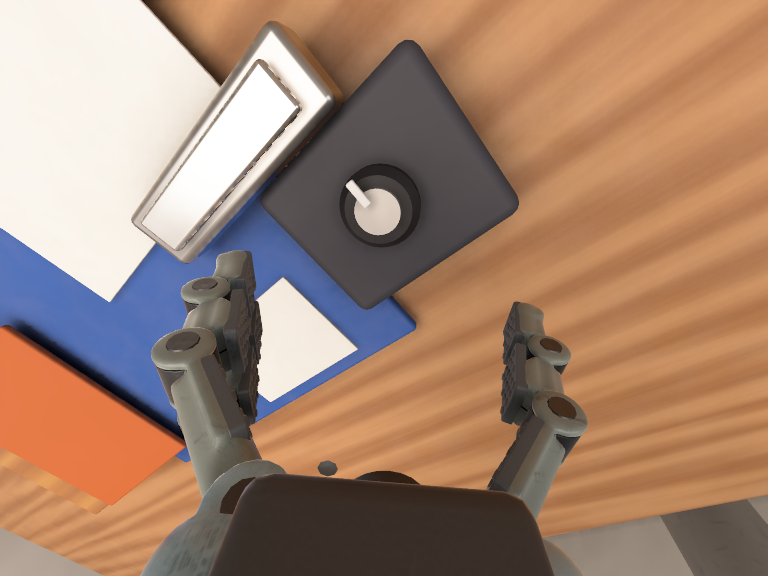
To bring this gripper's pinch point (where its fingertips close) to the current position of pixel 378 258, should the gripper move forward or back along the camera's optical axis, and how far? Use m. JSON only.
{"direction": "forward", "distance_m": 0.058}

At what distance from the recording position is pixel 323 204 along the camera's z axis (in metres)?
0.191

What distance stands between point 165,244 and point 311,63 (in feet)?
0.499

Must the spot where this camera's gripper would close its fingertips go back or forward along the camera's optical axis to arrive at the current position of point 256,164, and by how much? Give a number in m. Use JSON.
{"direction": "forward", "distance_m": 0.030}

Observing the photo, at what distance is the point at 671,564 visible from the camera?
1.375 metres

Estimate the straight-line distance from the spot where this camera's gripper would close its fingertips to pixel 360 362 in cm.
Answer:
16.6

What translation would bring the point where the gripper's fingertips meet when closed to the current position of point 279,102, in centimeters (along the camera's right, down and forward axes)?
(-5.1, -10.0, 0.5)

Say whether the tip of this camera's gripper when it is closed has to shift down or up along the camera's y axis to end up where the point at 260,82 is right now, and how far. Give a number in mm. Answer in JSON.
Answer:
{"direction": "up", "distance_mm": 107}

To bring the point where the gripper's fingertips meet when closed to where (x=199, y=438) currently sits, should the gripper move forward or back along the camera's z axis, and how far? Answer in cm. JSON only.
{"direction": "back", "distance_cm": 8.1}

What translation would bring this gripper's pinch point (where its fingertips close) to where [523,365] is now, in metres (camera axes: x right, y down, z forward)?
(0.048, 0.019, -0.040)

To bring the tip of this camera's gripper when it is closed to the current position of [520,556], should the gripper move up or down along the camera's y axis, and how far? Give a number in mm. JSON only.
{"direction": "down", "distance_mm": 17}

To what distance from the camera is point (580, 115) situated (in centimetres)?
17.7

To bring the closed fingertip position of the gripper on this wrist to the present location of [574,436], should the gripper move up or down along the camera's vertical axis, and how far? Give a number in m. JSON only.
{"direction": "down", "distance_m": 0.033}

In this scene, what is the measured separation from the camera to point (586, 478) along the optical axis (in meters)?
0.334

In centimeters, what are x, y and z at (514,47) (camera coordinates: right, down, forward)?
(7.1, -13.1, 16.7)

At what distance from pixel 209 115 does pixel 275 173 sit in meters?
0.042

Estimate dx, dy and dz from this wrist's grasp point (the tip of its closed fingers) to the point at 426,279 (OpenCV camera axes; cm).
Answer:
(3.4, -1.5, 9.7)

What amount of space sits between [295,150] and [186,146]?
2.43 inches

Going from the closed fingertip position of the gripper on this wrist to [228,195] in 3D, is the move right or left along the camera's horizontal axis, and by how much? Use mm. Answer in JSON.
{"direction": "left", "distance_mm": 93}

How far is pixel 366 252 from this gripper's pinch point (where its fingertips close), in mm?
66
